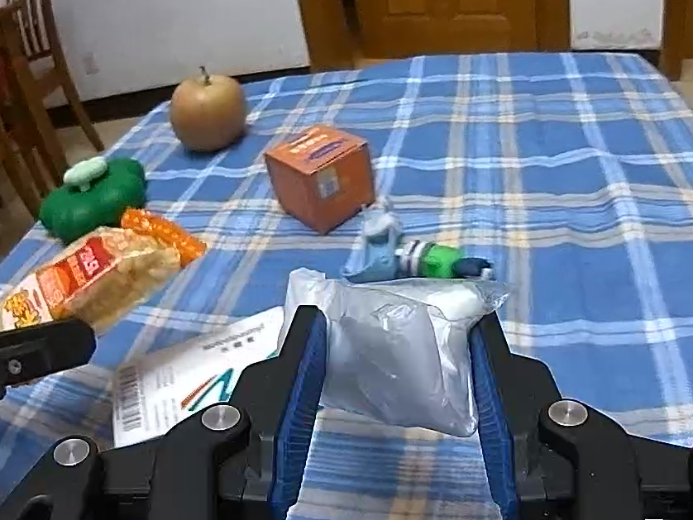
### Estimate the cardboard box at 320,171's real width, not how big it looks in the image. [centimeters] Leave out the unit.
6.2

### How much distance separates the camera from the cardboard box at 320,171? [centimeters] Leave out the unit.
27.9

